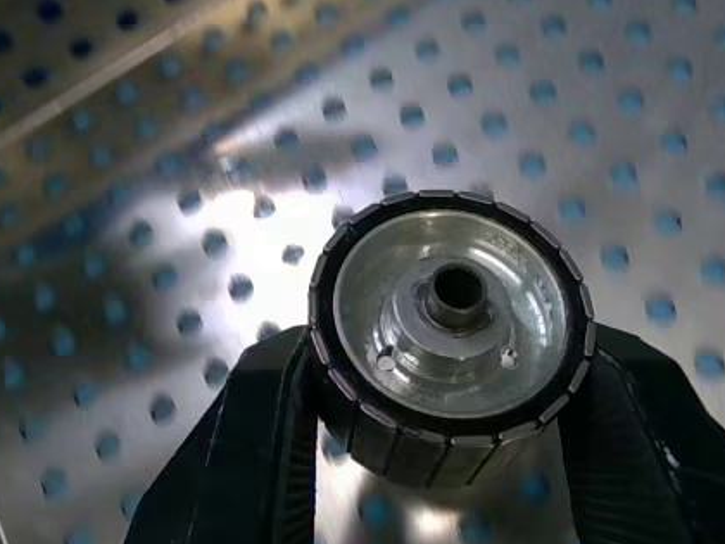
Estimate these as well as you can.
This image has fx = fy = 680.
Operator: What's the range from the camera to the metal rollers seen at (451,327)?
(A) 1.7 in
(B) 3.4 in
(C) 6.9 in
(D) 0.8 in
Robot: B
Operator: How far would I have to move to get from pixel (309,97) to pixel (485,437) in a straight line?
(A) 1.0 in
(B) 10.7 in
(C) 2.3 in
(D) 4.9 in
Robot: D
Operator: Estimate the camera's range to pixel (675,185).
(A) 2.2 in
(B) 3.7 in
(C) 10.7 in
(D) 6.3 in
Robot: D
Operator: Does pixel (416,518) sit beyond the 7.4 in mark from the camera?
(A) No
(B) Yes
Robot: A
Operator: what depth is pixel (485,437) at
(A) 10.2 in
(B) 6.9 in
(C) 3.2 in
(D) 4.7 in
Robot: C
